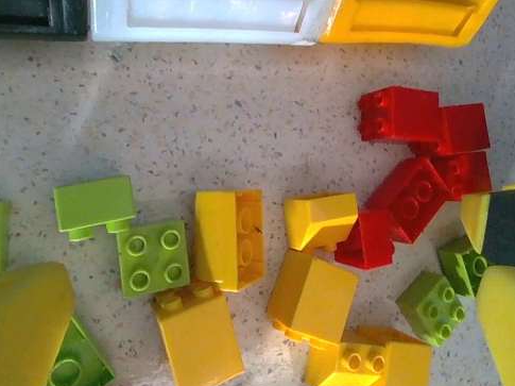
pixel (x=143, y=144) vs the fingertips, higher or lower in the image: higher
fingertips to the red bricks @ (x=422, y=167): 20 centimetres
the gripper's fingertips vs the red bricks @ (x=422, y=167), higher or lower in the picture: lower
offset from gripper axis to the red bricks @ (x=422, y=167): right 10 centimetres / down 7 centimetres
